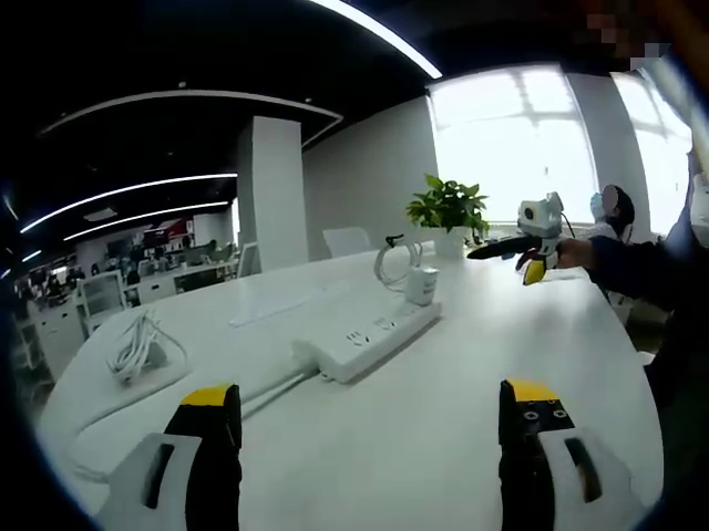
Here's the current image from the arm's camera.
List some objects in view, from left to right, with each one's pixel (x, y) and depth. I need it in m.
- white chair: [248, 262]; 1.687 m
- white power strip: [348, 340]; 0.242 m
- white chair: [352, 240]; 1.631 m
- white charger adapter: [420, 287]; 0.321 m
- green potted plant: [451, 206]; 0.887 m

